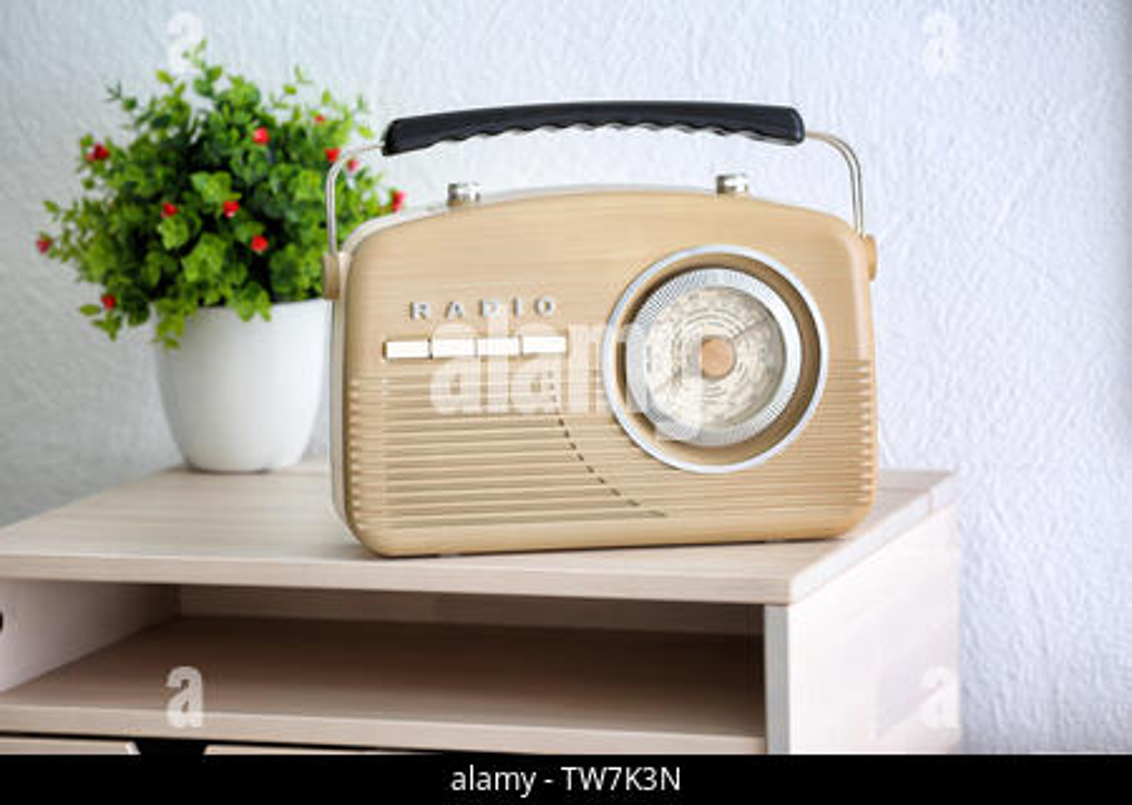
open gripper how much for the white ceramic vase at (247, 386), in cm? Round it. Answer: 10 centimeters
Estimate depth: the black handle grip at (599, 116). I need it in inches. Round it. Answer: 49 inches
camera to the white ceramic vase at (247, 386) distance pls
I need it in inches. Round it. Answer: 57 inches
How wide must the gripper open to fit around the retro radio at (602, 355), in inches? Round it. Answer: 11 inches
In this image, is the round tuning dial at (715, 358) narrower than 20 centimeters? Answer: Yes
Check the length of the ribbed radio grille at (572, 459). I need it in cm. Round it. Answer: 26 centimeters
